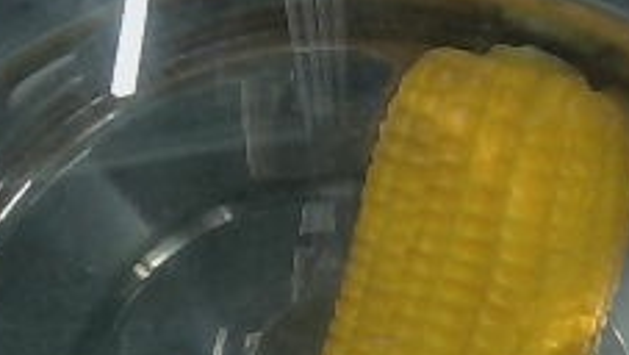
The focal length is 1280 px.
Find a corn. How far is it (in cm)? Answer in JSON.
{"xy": [486, 250], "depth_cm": 22.9}
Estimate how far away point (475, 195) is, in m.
0.228
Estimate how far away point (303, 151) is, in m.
0.277
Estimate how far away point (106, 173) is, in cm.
26.2
